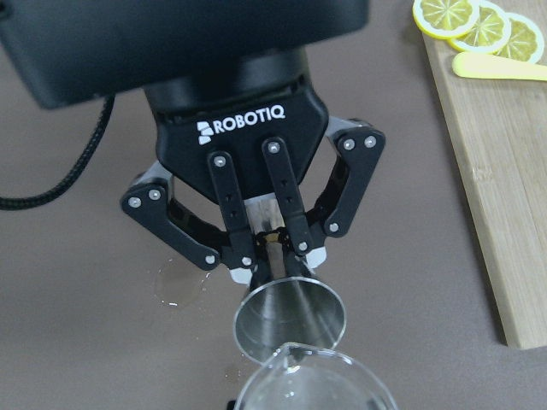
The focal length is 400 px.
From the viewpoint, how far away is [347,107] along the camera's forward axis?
1.204 feet

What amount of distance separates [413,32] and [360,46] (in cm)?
5.4

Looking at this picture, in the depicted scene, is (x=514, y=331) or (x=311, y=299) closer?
(x=311, y=299)

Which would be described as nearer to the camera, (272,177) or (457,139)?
(272,177)

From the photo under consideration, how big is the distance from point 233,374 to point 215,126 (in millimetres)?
235

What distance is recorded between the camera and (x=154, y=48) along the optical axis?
0.290ft

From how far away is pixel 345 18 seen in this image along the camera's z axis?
9.2cm

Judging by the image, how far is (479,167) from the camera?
0.34m

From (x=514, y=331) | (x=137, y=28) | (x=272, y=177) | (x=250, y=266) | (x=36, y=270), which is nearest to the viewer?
(x=137, y=28)

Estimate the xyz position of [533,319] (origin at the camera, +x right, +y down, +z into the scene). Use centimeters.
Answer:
(20.6, 9.2, 31.3)

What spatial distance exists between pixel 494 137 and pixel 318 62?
0.561 ft

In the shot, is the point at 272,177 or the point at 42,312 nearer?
the point at 272,177

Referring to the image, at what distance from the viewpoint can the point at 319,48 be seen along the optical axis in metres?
0.38

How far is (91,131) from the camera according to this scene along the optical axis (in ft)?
1.19

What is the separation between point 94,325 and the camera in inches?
12.94

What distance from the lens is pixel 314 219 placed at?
189 mm

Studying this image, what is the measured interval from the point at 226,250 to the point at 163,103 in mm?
72

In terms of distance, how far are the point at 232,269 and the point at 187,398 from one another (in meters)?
0.19

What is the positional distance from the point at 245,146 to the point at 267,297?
68mm

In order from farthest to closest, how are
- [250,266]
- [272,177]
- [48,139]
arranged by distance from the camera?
[48,139]
[250,266]
[272,177]

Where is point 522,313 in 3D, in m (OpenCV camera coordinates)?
(0.198, 0.088, 0.314)

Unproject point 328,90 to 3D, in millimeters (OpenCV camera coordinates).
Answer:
(51, -106, 370)

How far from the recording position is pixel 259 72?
14.4 cm
